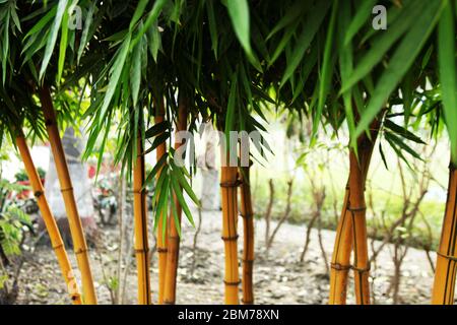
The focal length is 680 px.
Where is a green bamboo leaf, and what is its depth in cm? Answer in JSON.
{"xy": [116, 73], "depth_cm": 156.9}
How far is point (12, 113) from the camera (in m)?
2.173
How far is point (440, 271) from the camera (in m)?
1.918
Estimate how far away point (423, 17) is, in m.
1.314
